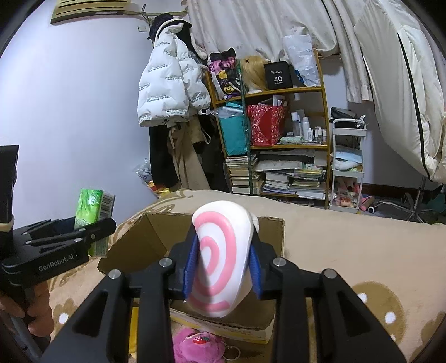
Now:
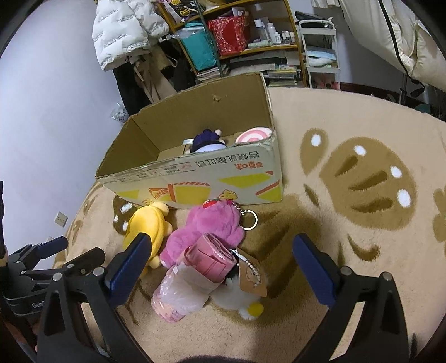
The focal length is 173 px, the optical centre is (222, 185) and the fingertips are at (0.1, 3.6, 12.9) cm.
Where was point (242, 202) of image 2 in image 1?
[229, 338]
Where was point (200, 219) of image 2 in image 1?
[187, 349]
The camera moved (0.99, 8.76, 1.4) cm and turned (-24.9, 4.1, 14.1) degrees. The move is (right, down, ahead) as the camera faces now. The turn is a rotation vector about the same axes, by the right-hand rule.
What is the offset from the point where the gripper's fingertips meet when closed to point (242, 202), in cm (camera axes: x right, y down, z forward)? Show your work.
Match in image 1: (229, 338)
Lens distortion: too large to triangulate
Depth by eye ~ 21.6 cm
Right of the camera = (x - centre x) * depth / focal length = (242 - 222) * 21.6 / 173 = 2.5 cm
Down from the camera = (y - centre y) * depth / focal length = (202 - 185) * 21.6 / 173 = 2.1 cm
From the fingertips = (right, down, depth) - fingertips = (2.5, 2.1, 21.6) - (0.1, 3.6, 12.9) = (2.4, -1.5, 8.7) cm
Between the fingers? no
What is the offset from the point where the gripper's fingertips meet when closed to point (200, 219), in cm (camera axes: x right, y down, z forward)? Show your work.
Match in image 1: (187, 349)
Lens distortion: too large to triangulate
Depth by eye ~ 18.3 cm
Right of the camera = (x - centre x) * depth / focal length = (200 - 222) * 18.3 / 173 = -2.3 cm
Down from the camera = (y - centre y) * depth / focal length = (219 - 185) * 18.3 / 173 = 3.6 cm
From the fingertips = (right, down, depth) - fingertips = (-2.3, 3.6, 18.3) - (0.1, 3.6, 12.9) = (-2.4, 0.0, 5.4) cm
Between the fingers? no
